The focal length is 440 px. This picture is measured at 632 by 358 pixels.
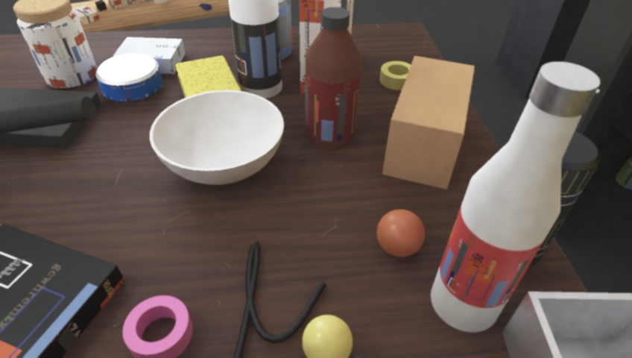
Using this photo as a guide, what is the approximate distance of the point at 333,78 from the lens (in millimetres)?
477

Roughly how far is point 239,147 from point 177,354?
0.263 meters

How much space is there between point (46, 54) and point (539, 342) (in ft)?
2.177

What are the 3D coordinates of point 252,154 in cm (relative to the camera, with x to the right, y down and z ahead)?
(-7.8, -3.0, 53.2)

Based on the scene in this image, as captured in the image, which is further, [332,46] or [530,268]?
[332,46]

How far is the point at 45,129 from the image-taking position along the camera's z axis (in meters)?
0.537

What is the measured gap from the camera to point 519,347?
34.3 cm

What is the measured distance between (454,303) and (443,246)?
9.0 cm

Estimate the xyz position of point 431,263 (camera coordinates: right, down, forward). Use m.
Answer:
(0.113, 0.082, 0.425)

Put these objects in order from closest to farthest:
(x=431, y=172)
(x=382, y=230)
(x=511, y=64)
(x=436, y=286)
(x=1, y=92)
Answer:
(x=436, y=286) → (x=382, y=230) → (x=431, y=172) → (x=1, y=92) → (x=511, y=64)

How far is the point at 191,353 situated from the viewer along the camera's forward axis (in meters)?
0.358

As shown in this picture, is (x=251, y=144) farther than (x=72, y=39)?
No

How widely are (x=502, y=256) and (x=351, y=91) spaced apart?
26.3 centimetres

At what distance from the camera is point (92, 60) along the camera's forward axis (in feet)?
2.117

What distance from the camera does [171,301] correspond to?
14.60 inches

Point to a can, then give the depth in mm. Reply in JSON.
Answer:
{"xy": [129, 77], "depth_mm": 599}

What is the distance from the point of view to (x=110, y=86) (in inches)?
23.44

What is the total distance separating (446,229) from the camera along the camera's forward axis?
0.457 metres
